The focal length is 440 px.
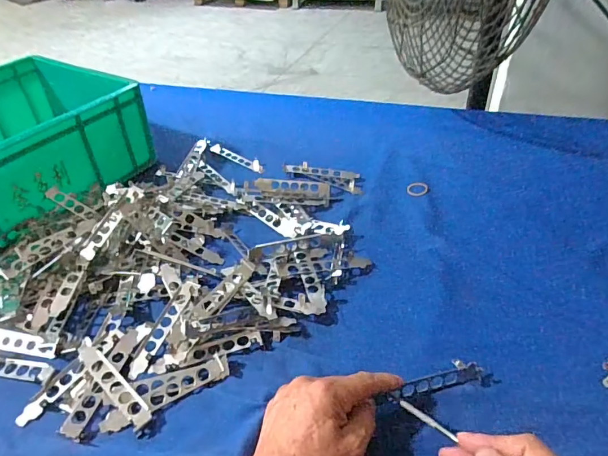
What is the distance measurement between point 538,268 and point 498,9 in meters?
0.42

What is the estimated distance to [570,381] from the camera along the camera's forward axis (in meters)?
0.42

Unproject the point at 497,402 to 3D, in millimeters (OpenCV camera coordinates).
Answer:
(177, 161, 411)

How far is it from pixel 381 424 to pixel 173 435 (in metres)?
0.19

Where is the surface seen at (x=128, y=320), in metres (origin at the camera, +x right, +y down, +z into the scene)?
(-0.202, 0.107, 0.496)

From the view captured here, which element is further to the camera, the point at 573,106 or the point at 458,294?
the point at 573,106

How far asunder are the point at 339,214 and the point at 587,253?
1.019 feet

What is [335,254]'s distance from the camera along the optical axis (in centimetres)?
56.6

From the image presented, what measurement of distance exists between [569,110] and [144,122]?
1000 millimetres

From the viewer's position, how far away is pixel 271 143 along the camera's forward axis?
0.81m

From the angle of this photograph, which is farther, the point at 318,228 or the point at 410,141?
the point at 410,141

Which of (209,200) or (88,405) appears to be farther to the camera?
(209,200)

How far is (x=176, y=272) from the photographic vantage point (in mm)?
525

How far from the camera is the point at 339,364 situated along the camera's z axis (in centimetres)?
44.1

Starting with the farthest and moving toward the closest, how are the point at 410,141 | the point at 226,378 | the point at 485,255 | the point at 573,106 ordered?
the point at 573,106, the point at 410,141, the point at 485,255, the point at 226,378

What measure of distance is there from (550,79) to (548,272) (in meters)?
0.76

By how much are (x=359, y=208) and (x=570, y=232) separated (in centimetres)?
27.1

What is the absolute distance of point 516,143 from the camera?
2.499ft

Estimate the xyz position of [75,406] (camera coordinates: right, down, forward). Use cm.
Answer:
(-21.7, 17.0, 40.8)

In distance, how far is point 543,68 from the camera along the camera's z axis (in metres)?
1.08

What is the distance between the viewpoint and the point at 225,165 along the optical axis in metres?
0.74

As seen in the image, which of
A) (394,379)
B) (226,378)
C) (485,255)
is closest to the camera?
(394,379)

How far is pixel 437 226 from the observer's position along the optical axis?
60.4 centimetres
